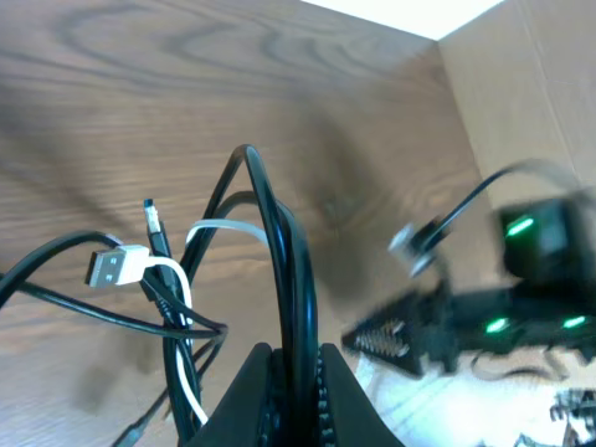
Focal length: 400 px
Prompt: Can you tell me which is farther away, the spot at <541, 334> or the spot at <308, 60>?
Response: The spot at <308, 60>.

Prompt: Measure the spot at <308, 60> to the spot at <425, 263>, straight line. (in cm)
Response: 34.2 cm.

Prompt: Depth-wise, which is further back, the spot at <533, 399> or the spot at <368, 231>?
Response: The spot at <533, 399>.

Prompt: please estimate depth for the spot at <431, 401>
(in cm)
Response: 57.1 cm.

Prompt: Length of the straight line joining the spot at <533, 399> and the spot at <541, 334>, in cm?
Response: 61.5 cm.

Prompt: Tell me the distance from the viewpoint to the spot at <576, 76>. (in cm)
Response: 75.5 cm.

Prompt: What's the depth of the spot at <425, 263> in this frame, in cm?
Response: 38.6 cm.

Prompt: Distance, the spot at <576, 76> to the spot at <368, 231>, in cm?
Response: 54.9 cm.

